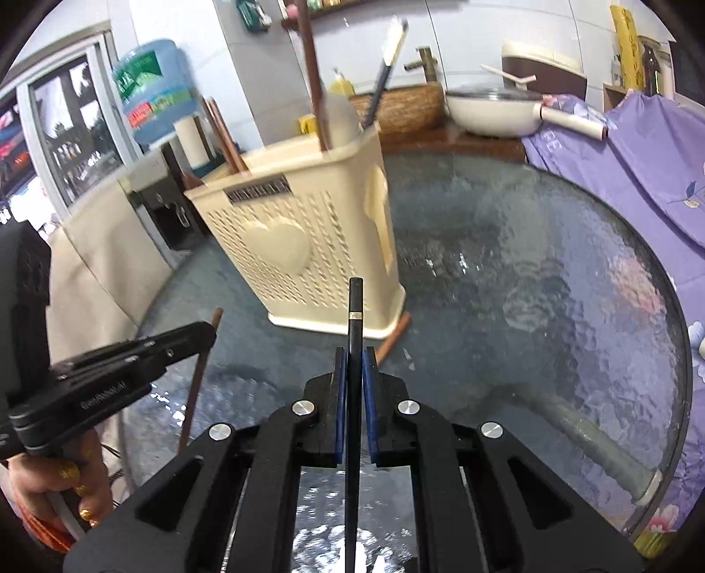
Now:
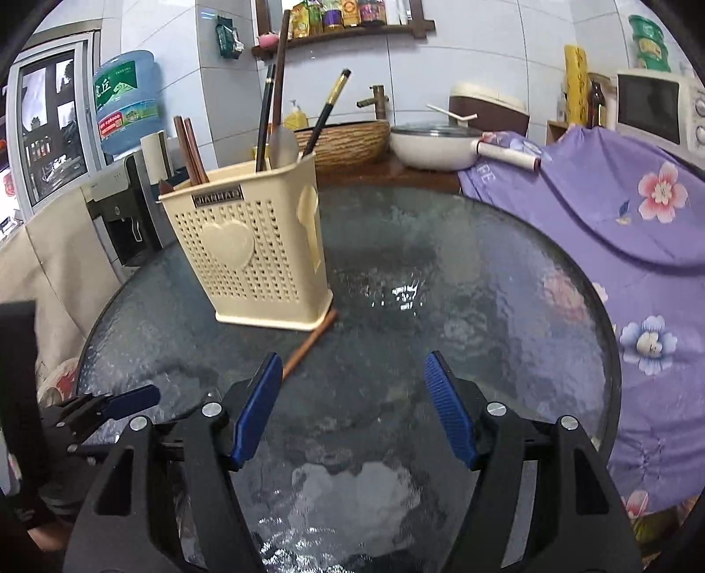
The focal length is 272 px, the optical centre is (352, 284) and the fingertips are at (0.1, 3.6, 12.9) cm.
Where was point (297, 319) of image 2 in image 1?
[367, 326]
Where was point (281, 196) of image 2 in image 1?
[341, 189]
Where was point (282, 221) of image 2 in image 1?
[345, 218]
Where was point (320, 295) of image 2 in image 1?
[390, 295]
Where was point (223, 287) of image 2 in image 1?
[276, 290]
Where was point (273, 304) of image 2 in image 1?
[337, 310]
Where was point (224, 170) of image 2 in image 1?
[269, 153]
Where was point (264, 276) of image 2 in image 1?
[325, 280]
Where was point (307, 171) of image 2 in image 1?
[372, 150]
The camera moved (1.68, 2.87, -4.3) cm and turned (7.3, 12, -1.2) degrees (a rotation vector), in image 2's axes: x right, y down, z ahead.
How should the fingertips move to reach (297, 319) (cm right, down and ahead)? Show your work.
In image 1: (367, 326)
Lens distortion: small
Corrected for the turn = (367, 326) rotated by (-7.3, -12, 1.2) degrees = (308, 363)
Shift in y = 363 - 319 = 44 px
Pixels from centre = 363 - 284 = 79 px
Depth = (focal length * move down - pixels from centre * move ahead) / shift = (272 * 2.87 - 79 * (-4.3)) / 44 = (780.64 - (-339.7)) / 44 = 1120.34 / 44 = 25.5 cm
Right of the camera = (x - centre x) * depth / focal length = (297 - 352) * 25.5 / 272 = -5.2 cm
Down from the camera = (y - centre y) * depth / focal length = (319 - 284) * 25.5 / 272 = 3.3 cm
From the fingertips = (right, down, depth) - fingertips = (-5.2, 3.3, 25.5) - (0.1, 3.6, 12.9) = (-5.3, -0.3, 12.6) cm
If I closed now, would that point be between the fingertips? no
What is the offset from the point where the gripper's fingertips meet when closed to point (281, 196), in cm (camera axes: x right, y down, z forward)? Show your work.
In image 1: (341, 189)
Lens distortion: small
Corrected for the turn = (341, 189) rotated by (-7.3, -12, 1.2) degrees = (286, 224)
Shift in y = 224 - 196 = 28 px
Pixels from centre = 224 - 284 = -60 px
Depth = (focal length * move down - pixels from centre * move ahead) / shift = (272 * 2.87 - (-60) * (-4.3)) / 28 = (780.64 - 258) / 28 = 522.64 / 28 = 18.7 cm
Right of the camera: about -5.2 cm
Down from the camera: about -6.4 cm
From the fingertips = (right, down, depth) - fingertips = (-5.2, -6.4, 18.7) - (0.1, 3.6, 12.9) = (-5.3, -10.0, 5.8) cm
If I closed now, would that point be between the fingertips? no
